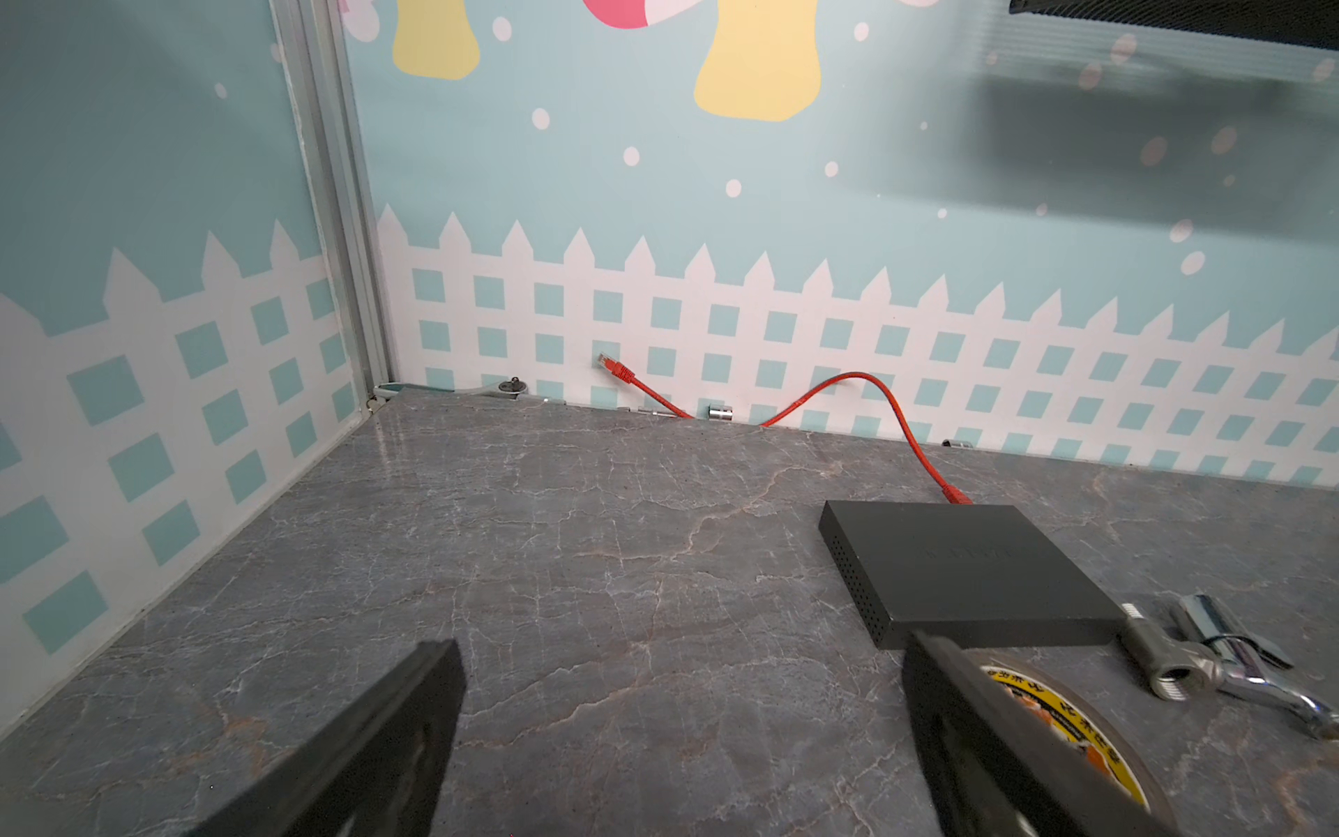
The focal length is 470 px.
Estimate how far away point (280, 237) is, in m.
0.364
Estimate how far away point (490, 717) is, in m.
0.219
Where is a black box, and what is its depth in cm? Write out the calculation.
Position in the image: (959, 573)
Edges: (842, 574), (1084, 574)
Size in the image = 1084 − 842 = 242 px
Real size ≈ 16.3 cm
Depth = focal length × real size / size in the image = 470 × 16.3 / 242 = 31.7 cm
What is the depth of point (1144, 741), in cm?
24.4
